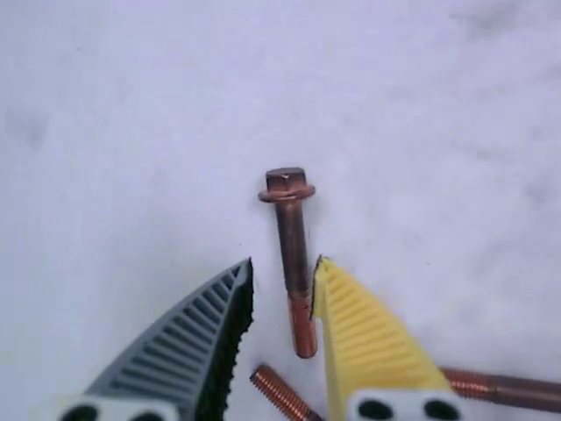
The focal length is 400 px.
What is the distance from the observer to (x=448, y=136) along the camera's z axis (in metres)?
0.125

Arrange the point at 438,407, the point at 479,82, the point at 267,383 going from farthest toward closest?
the point at 267,383 > the point at 479,82 > the point at 438,407

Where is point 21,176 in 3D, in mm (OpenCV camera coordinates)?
(-102, -12, 160)

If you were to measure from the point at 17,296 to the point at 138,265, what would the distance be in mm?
64

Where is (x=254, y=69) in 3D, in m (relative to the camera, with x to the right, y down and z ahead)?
(-0.006, -0.044, 0.129)

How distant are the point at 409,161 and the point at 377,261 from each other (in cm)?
3.5

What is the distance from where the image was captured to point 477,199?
0.126 meters

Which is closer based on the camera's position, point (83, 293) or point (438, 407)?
point (438, 407)

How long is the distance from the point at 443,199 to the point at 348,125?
39 millimetres

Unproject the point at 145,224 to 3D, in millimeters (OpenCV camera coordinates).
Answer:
(-49, 7, 152)

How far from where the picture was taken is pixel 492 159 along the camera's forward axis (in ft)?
0.406

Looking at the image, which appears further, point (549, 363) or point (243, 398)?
point (243, 398)

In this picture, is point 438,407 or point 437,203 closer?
point 438,407

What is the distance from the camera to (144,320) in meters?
0.160

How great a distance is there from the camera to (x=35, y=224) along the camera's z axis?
6.47 inches

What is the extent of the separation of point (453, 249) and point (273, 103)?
7.6 centimetres

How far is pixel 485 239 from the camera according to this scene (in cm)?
12.7

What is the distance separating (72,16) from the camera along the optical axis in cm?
14.0

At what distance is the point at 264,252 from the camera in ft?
0.475

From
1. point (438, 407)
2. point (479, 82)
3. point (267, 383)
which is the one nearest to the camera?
point (438, 407)

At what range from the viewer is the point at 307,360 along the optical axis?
0.152 meters
